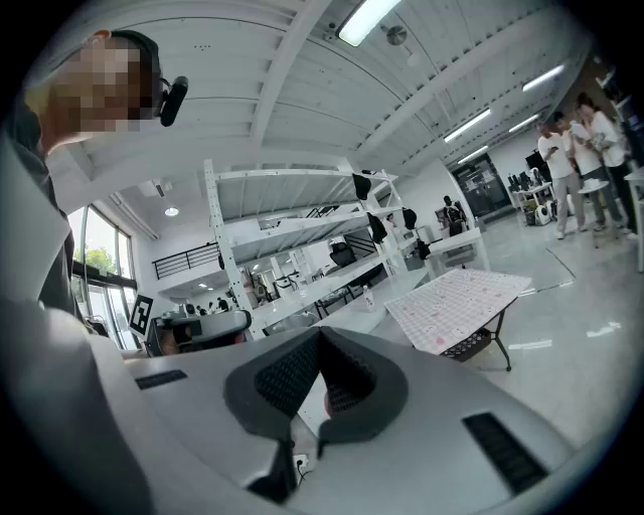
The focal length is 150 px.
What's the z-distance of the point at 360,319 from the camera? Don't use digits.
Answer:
one hundred twelve centimetres
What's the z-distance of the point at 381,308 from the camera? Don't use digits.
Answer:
one hundred fourteen centimetres
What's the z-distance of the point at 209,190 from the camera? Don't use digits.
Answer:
sixty-eight centimetres
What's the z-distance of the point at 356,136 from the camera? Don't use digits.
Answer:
two hundred seventeen centimetres
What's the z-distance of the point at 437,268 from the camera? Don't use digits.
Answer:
two hundred fifteen centimetres
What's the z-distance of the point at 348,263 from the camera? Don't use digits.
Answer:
two hundred sixty-five centimetres
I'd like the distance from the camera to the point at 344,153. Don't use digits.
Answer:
two hundred thirty-eight centimetres
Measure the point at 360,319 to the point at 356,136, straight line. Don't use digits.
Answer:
two hundred seventy-five centimetres
